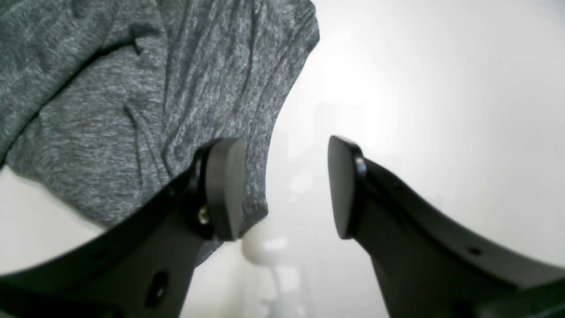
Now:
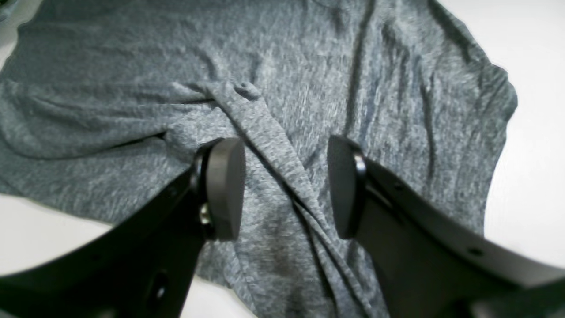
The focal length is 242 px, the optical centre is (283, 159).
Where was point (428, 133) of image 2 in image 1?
[250, 54]
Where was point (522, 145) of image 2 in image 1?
[314, 73]
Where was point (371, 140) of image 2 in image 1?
[201, 54]
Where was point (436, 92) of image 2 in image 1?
[261, 17]
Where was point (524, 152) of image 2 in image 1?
[313, 77]
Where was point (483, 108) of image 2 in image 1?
[292, 37]
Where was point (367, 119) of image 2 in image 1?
[198, 32]
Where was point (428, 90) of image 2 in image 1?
[256, 13]
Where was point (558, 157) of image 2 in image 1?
[334, 84]
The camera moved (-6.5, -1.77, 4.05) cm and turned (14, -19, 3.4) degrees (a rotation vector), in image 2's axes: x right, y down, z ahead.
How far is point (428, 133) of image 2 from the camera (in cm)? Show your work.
In image 1: (250, 54)
Lens distortion: small
With the camera's turn undone = (250, 54) rotated by (-14, 19, -3.4) degrees = (327, 118)
Disparity in x = 327 − 428 = -101 px
Pixels from centre = 327 − 283 = 44 px
Depth = (focal length × move right − pixels from centre × move ahead) ÷ disparity = (242 × (-6.5) − 44 × 4.05) ÷ (-101) = (-1573 − 178.2) ÷ (-101) = -1751.2 ÷ (-101) = 17.3 cm
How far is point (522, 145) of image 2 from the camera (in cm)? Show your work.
In image 1: (314, 73)
Lens distortion: small
With the camera's turn undone = (314, 73) rotated by (-14, 19, -3.4) degrees = (394, 127)
Disparity in x = 394 − 522 = -128 px
Pixels from centre = 394 − 283 = 111 px
Depth = (focal length × move right − pixels from centre × move ahead) ÷ disparity = (242 × (-6.5) − 111 × 4.05) ÷ (-128) = (-1573 − 449.55) ÷ (-128) = -2022.55 ÷ (-128) = 15.8 cm
